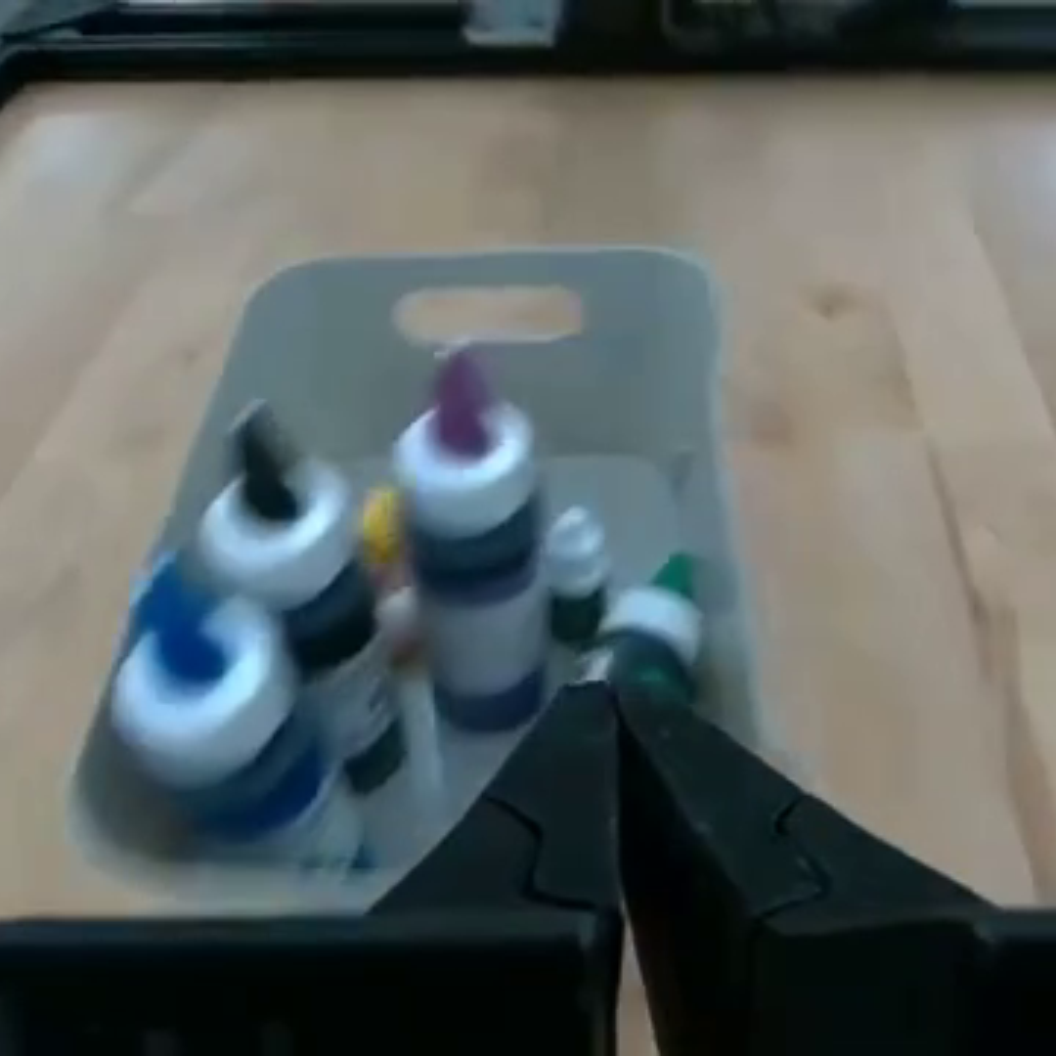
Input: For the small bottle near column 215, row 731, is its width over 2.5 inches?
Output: Nope
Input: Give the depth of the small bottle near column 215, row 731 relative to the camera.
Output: 6.5 inches
